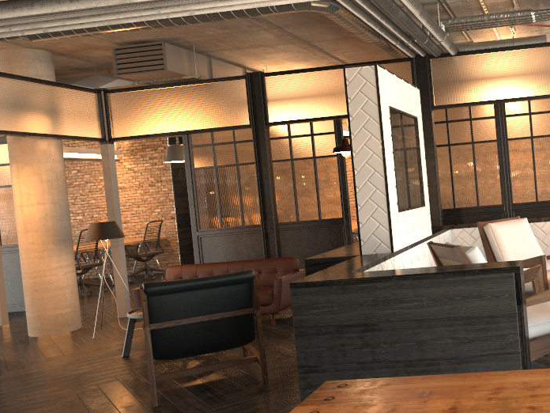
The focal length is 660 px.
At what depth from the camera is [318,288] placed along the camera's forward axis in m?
3.45

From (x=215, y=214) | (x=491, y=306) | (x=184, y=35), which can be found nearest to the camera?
(x=491, y=306)

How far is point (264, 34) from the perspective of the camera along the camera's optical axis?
25.5 feet

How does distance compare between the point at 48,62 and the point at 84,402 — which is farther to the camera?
the point at 48,62

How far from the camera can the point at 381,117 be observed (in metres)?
4.47

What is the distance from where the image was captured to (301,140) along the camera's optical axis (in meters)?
9.11

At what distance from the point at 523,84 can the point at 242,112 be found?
10.9 ft

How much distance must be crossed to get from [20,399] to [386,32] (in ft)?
13.5

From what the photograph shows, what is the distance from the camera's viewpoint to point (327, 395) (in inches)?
62.1

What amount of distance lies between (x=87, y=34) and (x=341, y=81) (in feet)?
8.72

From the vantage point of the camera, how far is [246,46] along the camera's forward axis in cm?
836

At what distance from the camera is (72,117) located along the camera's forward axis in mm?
8507

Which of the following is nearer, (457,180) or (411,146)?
(411,146)

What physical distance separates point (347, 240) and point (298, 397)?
15.4 ft

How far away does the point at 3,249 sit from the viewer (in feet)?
35.9

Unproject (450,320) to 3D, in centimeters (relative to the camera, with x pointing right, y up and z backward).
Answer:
(83, -56, -317)

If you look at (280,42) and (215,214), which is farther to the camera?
(215,214)

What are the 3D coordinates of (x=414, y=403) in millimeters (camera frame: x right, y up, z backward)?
(290, -426, -1403)

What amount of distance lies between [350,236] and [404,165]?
155 inches

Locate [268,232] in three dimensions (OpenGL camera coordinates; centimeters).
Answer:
(-5, -30, -818)

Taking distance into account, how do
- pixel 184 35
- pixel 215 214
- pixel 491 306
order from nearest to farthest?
pixel 491 306 < pixel 184 35 < pixel 215 214

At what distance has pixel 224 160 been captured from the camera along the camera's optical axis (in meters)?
9.57

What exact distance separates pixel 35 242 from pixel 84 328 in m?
1.08
